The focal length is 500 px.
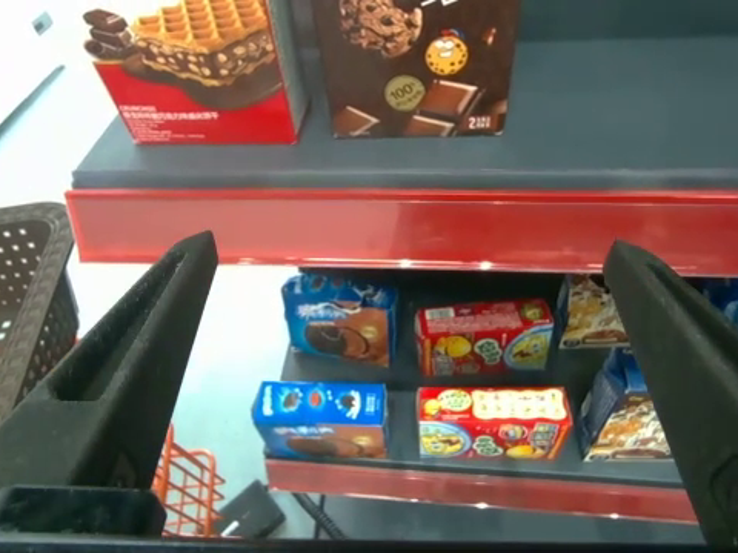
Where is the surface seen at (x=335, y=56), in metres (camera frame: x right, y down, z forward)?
(-0.015, -0.104, 0.239)

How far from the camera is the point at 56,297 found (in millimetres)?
313

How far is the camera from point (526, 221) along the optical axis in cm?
23.8

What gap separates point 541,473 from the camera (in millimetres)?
528

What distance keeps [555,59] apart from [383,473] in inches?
17.41

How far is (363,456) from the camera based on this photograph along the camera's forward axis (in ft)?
1.817

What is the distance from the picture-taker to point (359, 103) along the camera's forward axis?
25.4cm

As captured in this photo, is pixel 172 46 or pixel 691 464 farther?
pixel 172 46

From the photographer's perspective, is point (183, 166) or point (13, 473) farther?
point (183, 166)

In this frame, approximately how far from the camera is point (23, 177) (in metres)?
1.943

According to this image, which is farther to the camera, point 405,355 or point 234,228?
point 405,355

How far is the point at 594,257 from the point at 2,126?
265.7cm

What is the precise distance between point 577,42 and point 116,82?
271 mm

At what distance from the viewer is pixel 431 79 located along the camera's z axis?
9.50 inches

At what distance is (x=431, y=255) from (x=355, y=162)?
2.38 inches

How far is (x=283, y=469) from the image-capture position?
0.574m

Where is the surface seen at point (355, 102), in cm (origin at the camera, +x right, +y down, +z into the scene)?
(-0.6, -8.7, 25.4)

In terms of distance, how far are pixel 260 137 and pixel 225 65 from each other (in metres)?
0.040

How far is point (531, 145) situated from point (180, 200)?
179 millimetres

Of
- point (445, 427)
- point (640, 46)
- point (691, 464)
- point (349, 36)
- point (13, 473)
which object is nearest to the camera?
point (13, 473)

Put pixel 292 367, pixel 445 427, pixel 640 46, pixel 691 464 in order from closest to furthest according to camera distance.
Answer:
pixel 691 464 < pixel 640 46 < pixel 445 427 < pixel 292 367

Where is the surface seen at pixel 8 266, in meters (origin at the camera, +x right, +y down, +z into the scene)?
(-0.262, -0.007, 0.364)

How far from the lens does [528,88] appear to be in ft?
0.935
